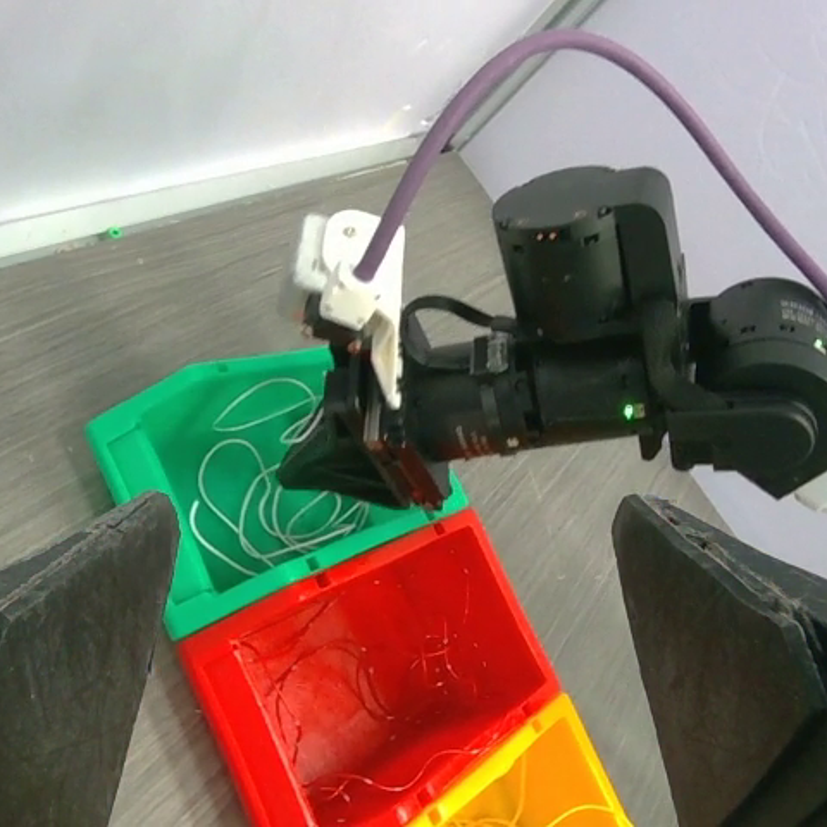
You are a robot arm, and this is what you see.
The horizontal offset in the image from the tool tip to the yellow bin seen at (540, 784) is 76 mm right.
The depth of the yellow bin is 445 mm.
